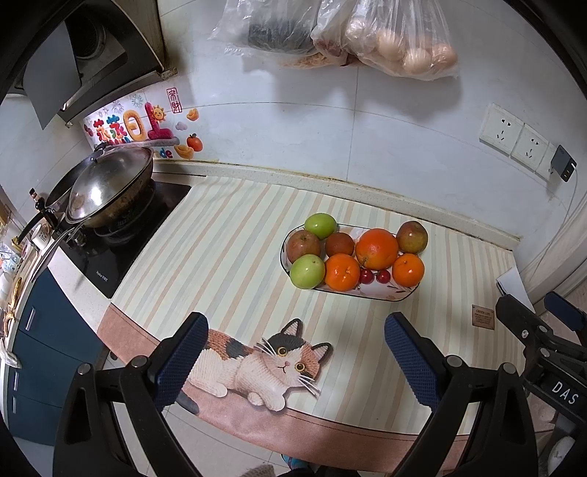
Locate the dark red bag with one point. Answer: I can't answer that: there isn't a dark red bag in the photo.
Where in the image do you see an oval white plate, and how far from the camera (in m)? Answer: (371, 292), 0.387 m
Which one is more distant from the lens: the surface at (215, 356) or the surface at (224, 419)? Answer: The farther one is the surface at (215, 356).
